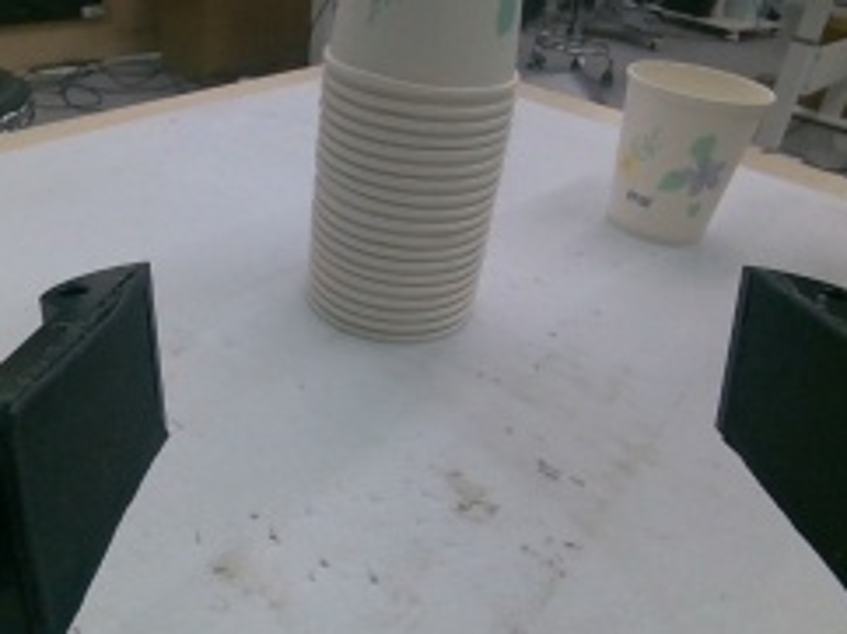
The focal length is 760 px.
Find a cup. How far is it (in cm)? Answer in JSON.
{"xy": [687, 152], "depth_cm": 37.4}
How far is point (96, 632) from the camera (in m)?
0.18
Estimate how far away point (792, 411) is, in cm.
9.2
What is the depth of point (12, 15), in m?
2.45
